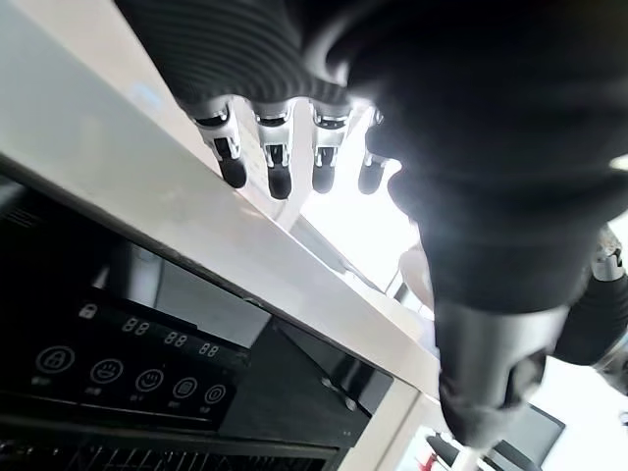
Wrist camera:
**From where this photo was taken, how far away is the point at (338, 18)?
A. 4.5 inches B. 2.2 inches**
B. 2.2 inches

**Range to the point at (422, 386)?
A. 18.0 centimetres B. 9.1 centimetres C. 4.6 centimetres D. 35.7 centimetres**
D. 35.7 centimetres

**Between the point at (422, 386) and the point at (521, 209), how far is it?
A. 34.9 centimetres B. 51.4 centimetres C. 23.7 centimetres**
A. 34.9 centimetres

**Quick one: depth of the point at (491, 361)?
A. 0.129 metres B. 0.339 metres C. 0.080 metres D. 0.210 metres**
C. 0.080 metres

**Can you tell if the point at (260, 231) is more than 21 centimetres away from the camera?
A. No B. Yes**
A. No

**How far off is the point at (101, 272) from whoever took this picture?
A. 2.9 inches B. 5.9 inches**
B. 5.9 inches

